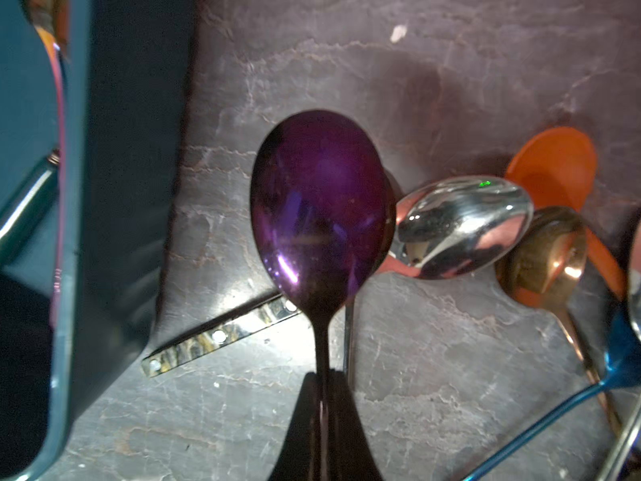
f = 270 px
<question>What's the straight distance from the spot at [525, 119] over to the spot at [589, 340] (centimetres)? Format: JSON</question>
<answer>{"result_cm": 10.8}</answer>
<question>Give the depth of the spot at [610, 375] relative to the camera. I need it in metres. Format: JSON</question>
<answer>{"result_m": 0.127}</answer>
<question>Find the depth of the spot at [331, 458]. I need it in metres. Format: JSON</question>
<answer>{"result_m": 0.067}</answer>
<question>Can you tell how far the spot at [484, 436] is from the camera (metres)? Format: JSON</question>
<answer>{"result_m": 0.153}</answer>
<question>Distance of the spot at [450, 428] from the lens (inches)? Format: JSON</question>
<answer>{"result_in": 6.1}</answer>
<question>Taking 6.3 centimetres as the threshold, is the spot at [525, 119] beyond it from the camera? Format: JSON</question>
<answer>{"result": true}</answer>
